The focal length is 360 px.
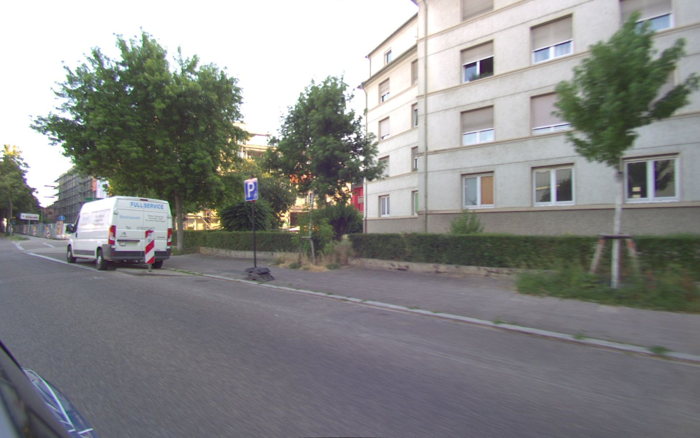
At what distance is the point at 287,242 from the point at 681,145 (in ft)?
48.8

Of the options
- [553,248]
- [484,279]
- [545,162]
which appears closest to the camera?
[553,248]

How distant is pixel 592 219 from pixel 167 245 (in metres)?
16.2

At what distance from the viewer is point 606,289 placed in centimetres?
710

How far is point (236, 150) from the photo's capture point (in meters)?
19.2

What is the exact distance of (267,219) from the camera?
26196mm

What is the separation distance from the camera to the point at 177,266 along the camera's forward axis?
1458cm

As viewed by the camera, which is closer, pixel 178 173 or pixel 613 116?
pixel 613 116

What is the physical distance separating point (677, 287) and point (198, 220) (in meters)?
51.3

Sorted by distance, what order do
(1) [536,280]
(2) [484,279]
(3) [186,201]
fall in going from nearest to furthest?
(1) [536,280] → (2) [484,279] → (3) [186,201]

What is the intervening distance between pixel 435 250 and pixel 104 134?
15.4 meters

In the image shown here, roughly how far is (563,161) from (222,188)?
15.8m

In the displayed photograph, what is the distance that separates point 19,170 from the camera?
69.6 m

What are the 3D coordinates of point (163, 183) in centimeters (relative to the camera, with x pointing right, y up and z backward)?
(-938, 176, -1886)

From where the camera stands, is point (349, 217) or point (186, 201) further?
point (186, 201)

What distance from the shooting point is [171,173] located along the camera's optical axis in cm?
1872

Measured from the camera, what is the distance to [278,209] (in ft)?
127

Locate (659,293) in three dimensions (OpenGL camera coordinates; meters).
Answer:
(5.73, -1.33, -6.62)

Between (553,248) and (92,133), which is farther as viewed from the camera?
(92,133)

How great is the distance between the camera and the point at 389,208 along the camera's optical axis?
28.7 meters

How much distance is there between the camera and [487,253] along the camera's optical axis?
9939 millimetres

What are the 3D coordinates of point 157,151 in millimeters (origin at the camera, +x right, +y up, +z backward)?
(-10083, 3475, -19576)

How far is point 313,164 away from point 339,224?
5412 mm
